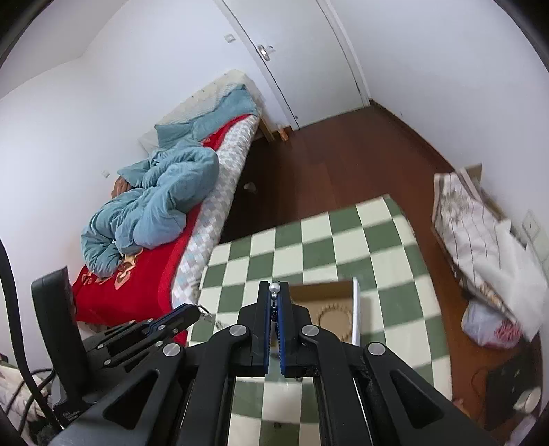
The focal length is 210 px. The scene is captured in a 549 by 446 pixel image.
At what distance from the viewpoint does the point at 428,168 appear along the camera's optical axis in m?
1.051

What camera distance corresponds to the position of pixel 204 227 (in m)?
0.788

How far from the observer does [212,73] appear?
1790 millimetres

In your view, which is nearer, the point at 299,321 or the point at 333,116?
the point at 299,321

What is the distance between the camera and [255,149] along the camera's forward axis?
7.837 ft

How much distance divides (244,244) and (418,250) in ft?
1.511

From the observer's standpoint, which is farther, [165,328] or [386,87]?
[386,87]

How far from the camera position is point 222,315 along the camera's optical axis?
0.481 metres

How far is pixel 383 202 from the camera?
1.603 ft

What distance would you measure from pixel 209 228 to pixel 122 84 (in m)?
2.556

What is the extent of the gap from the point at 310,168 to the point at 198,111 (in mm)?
1443

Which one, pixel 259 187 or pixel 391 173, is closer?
pixel 391 173

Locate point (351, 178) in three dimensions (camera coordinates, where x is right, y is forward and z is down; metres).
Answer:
(0.499, 1.309, -0.292)

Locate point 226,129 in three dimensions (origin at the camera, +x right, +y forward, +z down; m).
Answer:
(-0.394, 1.617, -0.776)

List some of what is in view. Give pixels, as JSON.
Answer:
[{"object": "small pearl", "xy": [274, 286]}, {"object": "plastic bag", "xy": [489, 326]}]

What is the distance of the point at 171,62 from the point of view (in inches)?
64.66

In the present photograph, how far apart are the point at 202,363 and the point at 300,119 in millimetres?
2461

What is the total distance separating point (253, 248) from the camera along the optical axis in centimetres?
59.2
